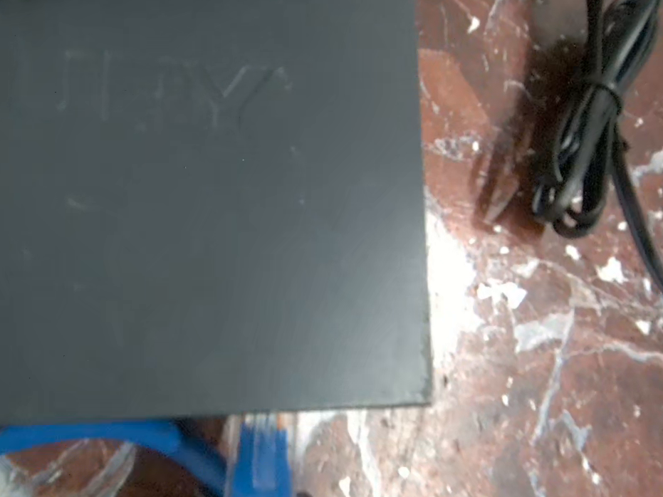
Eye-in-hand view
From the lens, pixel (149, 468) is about 0.093 meters away.
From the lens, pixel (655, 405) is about 0.136 meters away.
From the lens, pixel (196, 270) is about 0.078 meters away.
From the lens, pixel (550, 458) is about 0.124 meters away.
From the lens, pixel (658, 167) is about 0.146 meters away.
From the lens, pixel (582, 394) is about 0.130 meters away.
